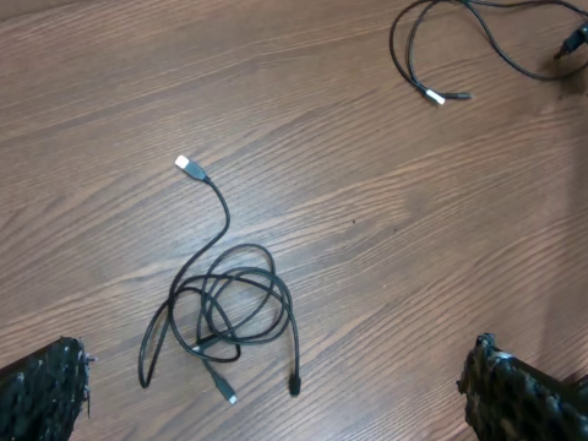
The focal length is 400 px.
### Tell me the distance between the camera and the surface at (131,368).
About 44.8 cm.

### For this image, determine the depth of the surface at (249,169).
About 52.6 cm.

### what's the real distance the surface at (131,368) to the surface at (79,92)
About 35.1 cm.

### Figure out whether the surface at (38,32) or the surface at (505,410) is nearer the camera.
The surface at (505,410).

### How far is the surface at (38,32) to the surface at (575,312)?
About 83.4 cm.

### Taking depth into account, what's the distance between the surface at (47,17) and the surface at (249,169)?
About 33.8 cm.

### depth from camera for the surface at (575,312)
About 57.8 cm.

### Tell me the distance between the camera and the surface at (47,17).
About 51.5 cm.

